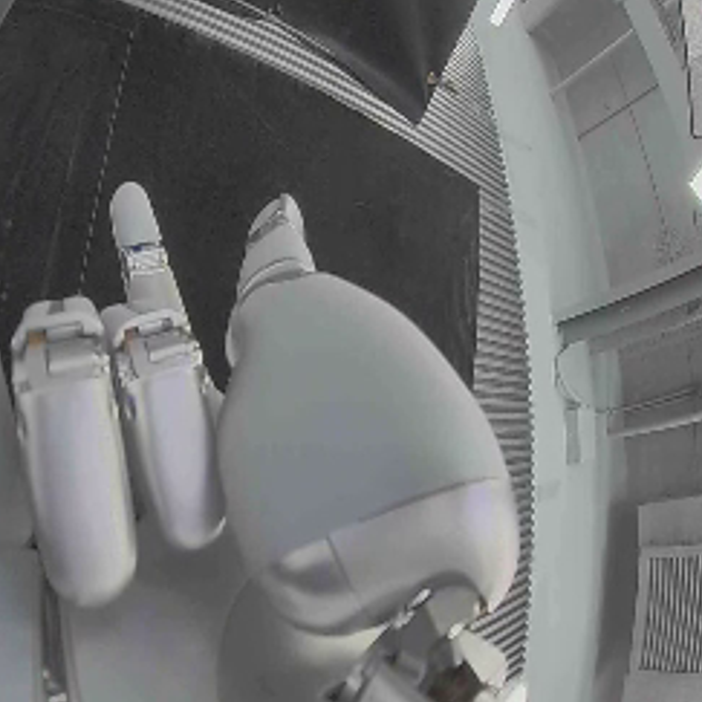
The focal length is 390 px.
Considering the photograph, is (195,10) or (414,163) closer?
(195,10)

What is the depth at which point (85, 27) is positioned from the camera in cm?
48.4

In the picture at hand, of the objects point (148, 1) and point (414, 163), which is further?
point (414, 163)

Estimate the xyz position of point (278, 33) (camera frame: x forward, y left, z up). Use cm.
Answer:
(72.8, 14.0, 56.1)

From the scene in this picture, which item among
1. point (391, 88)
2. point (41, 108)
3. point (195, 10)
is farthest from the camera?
point (391, 88)

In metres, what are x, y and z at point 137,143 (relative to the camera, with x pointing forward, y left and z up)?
(0.544, 0.355, 0.277)

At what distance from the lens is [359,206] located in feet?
2.642

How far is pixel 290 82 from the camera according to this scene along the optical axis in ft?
2.401

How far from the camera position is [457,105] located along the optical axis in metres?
1.135

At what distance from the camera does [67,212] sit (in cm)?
47.8

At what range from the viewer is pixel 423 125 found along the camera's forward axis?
3.292ft

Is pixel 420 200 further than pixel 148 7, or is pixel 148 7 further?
pixel 420 200

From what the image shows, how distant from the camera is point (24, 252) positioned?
1.436ft

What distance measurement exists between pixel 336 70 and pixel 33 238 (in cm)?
71.4

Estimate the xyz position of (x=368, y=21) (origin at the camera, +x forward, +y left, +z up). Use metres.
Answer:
(0.747, -0.065, 0.582)

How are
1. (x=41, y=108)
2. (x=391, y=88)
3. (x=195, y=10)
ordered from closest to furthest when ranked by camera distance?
1. (x=41, y=108)
2. (x=195, y=10)
3. (x=391, y=88)

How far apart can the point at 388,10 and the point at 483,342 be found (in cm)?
71.0

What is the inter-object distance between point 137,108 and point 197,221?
0.662 ft

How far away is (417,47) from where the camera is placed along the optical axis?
823mm

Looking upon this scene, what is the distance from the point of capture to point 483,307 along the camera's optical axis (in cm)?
106.3

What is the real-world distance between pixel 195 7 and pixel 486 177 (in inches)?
36.62

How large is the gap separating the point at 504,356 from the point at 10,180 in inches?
47.34

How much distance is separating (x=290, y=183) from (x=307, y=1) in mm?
333
